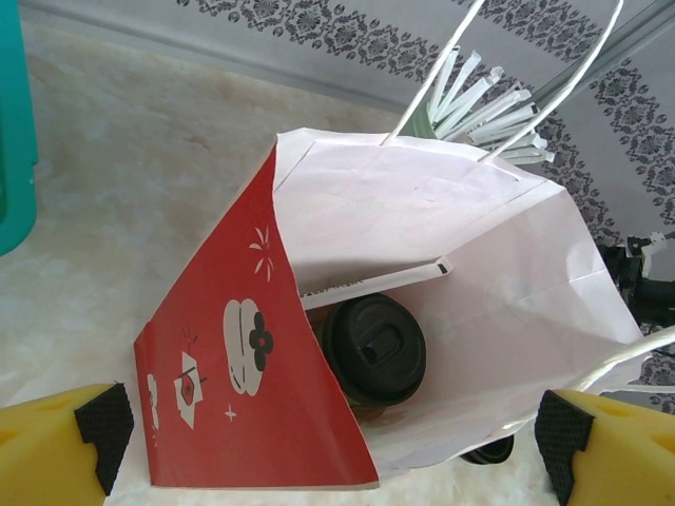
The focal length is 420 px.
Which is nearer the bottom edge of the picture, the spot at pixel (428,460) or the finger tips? the spot at pixel (428,460)
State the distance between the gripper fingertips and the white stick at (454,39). 13.7 centimeters
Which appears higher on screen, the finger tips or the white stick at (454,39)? the white stick at (454,39)
